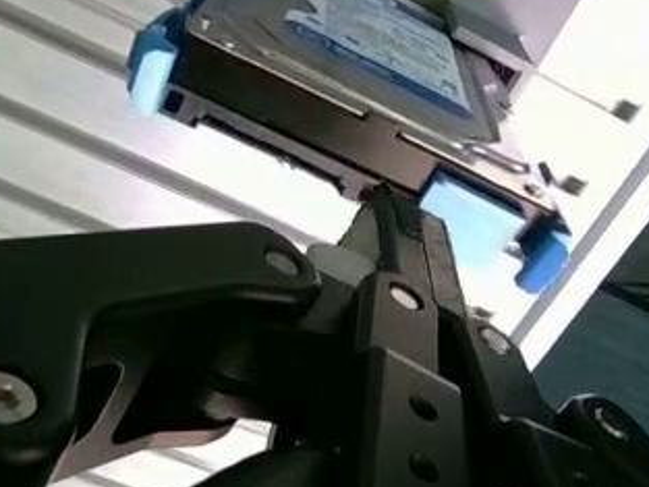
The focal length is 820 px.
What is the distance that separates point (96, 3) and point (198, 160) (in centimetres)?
7.7

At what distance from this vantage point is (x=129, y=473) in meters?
0.467

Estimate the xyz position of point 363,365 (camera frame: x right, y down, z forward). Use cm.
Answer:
(0.5, 1.5, 9.9)

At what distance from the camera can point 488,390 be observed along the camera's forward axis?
0.361 ft

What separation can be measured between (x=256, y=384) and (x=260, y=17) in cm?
13.3

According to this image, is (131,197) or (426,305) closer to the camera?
(426,305)

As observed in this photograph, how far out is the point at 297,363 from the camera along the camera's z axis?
4.38 inches

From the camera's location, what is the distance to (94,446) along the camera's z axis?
0.097 meters

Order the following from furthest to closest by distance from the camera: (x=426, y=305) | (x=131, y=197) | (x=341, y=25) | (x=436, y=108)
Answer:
1. (x=131, y=197)
2. (x=341, y=25)
3. (x=436, y=108)
4. (x=426, y=305)

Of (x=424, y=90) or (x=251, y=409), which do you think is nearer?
(x=251, y=409)

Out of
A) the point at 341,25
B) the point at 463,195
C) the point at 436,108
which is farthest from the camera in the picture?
the point at 341,25

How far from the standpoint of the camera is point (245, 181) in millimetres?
378

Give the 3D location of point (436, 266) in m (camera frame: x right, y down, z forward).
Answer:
(0.019, 0.004, 0.143)

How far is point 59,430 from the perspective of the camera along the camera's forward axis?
0.240 feet

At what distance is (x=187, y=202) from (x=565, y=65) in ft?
0.580

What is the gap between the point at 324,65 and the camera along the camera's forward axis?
0.686 feet

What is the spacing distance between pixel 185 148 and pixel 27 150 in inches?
2.82

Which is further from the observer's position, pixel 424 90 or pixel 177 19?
pixel 424 90

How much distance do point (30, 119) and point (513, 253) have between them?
0.243 m

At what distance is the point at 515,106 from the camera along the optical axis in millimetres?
355

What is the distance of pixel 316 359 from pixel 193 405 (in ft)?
0.057

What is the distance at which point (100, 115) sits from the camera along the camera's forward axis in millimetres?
365

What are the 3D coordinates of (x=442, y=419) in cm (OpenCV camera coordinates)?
(1.4, 2.0, 9.3)
